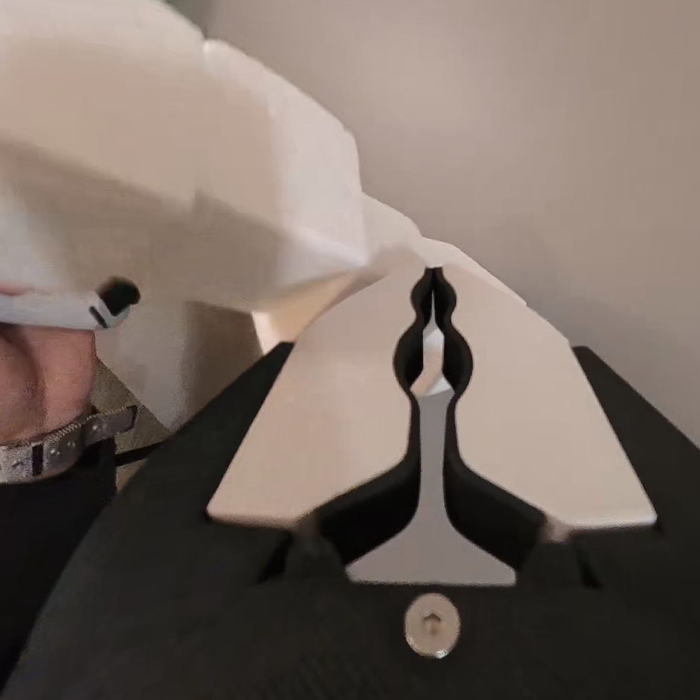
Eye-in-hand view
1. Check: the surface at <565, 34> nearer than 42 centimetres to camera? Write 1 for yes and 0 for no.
1
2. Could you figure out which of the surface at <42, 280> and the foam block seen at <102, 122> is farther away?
That would be the surface at <42, 280>.
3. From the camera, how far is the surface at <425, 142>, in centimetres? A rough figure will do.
23 centimetres.
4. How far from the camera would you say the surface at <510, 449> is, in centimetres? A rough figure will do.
Close to 7 centimetres.
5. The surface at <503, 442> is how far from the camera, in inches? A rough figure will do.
About 3 inches from the camera.
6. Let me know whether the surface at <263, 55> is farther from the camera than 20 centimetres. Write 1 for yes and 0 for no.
1
